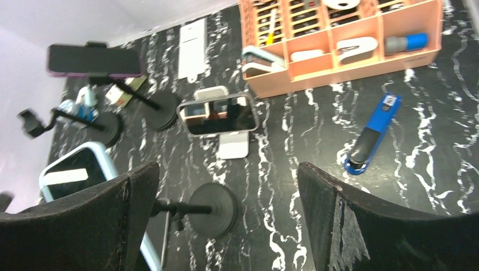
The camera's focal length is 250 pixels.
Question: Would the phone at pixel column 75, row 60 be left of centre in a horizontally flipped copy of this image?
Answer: no

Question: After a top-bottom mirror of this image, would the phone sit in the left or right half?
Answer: left

